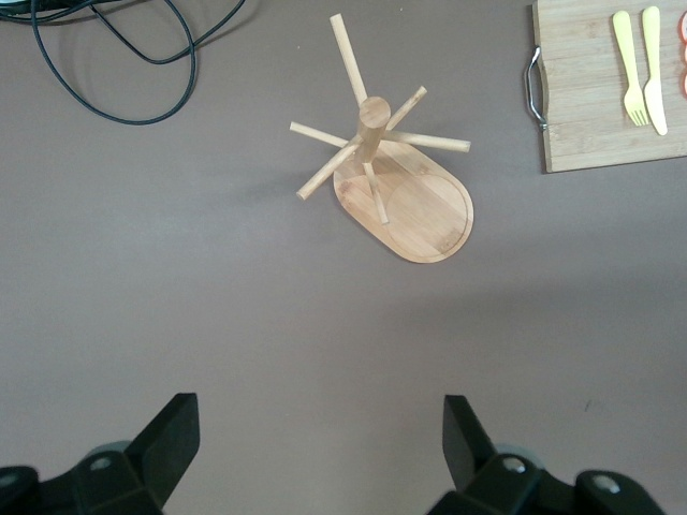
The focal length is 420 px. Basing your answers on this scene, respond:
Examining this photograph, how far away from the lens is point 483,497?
0.088 metres

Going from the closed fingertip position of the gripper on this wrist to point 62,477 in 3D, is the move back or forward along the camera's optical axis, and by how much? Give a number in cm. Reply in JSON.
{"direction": "back", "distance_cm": 5.7}

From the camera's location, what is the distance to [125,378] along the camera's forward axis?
62.9 centimetres

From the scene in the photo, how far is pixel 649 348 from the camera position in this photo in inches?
24.79

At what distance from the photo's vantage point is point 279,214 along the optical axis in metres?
0.612

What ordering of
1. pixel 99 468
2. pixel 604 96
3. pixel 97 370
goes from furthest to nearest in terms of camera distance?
pixel 97 370, pixel 604 96, pixel 99 468

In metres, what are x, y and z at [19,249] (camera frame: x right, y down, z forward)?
(-0.486, -0.019, 0.612)

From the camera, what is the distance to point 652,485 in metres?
0.646

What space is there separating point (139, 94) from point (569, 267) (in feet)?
2.235

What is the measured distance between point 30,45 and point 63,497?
72.1 centimetres

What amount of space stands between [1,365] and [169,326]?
0.262 meters

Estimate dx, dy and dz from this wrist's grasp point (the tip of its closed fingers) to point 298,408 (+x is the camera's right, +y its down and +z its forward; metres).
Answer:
(-0.063, 0.161, 0.471)

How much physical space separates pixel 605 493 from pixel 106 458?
12.0cm

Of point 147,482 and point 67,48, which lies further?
point 67,48

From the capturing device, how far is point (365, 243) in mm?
615

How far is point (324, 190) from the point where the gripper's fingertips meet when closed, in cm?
47.5

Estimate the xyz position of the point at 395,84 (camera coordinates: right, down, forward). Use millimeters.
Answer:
(70, -257, 597)

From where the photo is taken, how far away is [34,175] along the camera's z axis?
0.604 meters

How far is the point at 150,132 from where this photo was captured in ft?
1.970

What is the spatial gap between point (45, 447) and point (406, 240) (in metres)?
0.637

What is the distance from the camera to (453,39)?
1.942ft

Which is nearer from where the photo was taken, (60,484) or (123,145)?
(60,484)

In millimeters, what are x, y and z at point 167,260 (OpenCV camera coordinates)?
(-266, -3, 616)

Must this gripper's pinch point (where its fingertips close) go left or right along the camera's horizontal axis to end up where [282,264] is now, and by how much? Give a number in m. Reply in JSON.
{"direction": "left", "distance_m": 0.085}

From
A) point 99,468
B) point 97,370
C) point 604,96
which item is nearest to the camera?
point 99,468

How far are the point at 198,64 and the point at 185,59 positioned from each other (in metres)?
0.020
